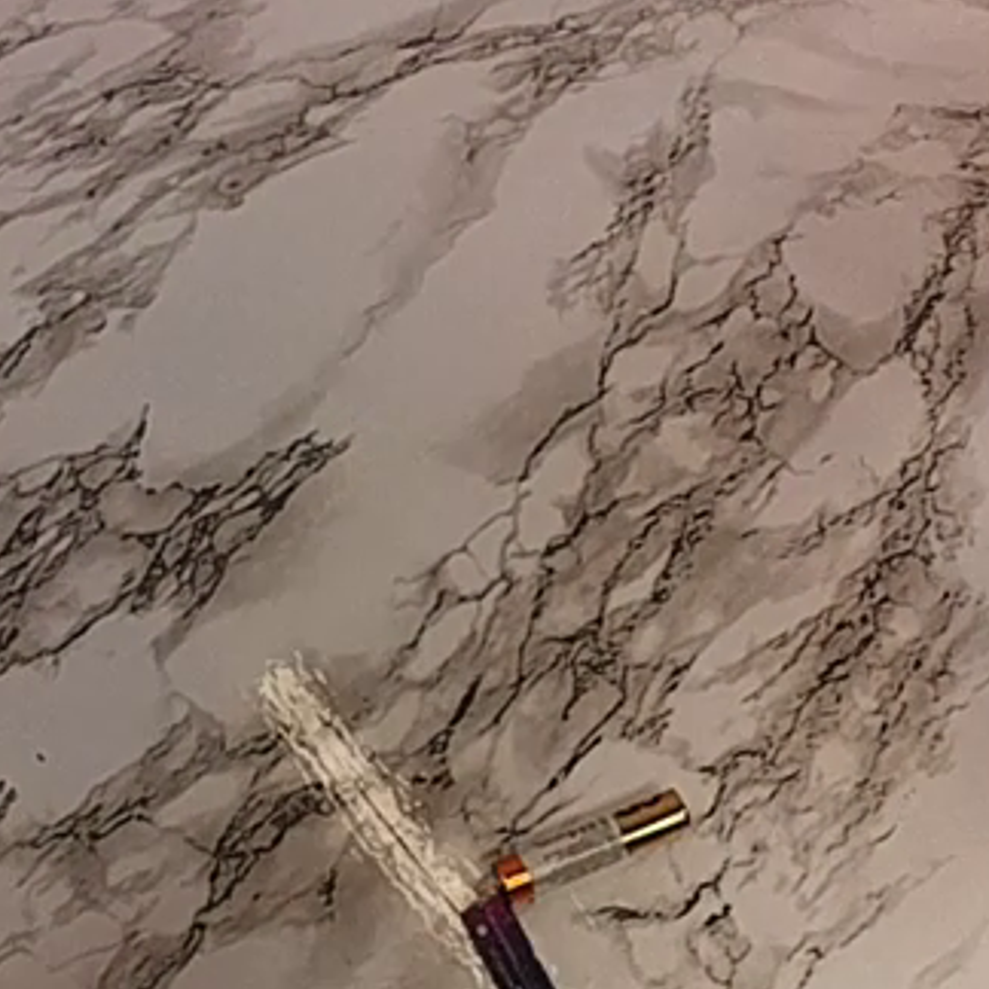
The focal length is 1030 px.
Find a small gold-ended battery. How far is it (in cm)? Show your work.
Pixel: (550, 862)
Opposite edges: (498, 883), (681, 806)
Size in pixels = sqrt((681 - 498)^2 + (883 - 806)^2) = 199 px
True size: about 4.2 cm
Distance from the camera = focal length * true size / size in pixels = 1030 * 4.2 / 199 = 21.7 cm
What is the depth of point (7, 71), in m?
0.353
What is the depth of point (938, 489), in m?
0.256
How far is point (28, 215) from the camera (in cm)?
31.3
